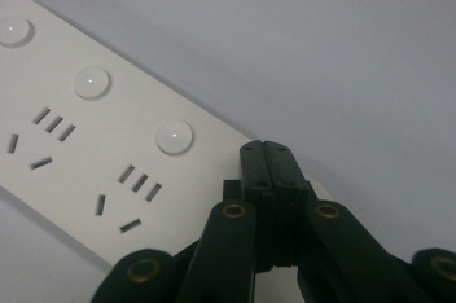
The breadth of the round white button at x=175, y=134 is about 1.3 centimeters.
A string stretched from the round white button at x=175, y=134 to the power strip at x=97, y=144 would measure 3.0 centimeters.
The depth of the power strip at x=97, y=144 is 10.7 centimeters.
